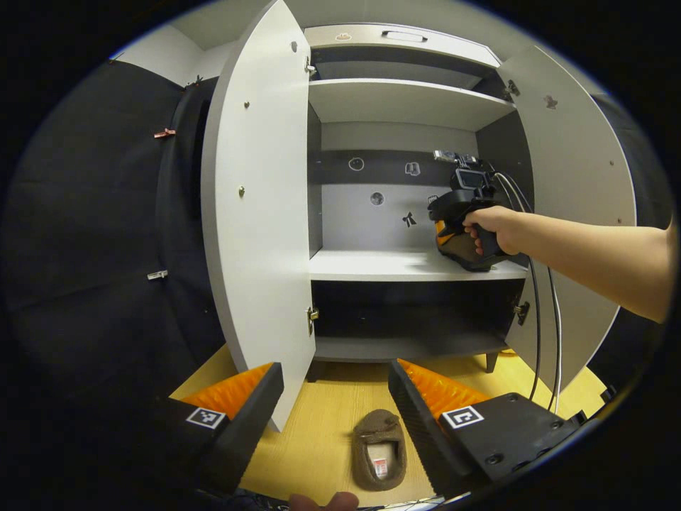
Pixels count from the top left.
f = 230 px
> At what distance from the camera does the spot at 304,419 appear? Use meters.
About 0.354m.
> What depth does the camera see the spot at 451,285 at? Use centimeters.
About 64.9cm.
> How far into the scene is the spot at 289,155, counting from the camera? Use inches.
About 11.2in.
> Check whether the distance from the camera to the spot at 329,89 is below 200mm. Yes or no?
No.
